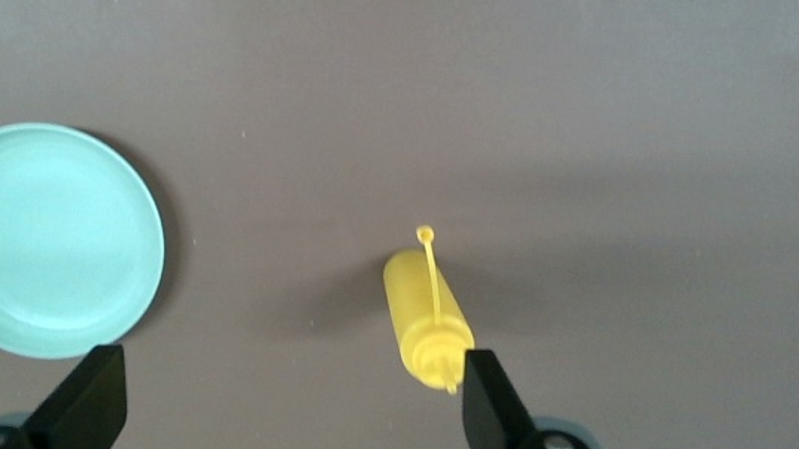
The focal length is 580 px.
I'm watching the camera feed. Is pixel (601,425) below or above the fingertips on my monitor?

Below

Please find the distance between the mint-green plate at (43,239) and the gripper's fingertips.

16.0 in

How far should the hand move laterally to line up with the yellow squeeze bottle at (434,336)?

2.9 in right

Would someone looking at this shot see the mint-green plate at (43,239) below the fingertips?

Nope

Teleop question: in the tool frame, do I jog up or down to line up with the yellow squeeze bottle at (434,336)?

Down

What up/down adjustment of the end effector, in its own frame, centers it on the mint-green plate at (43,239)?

2.1 in down

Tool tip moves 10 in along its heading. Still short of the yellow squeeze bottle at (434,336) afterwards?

Nope

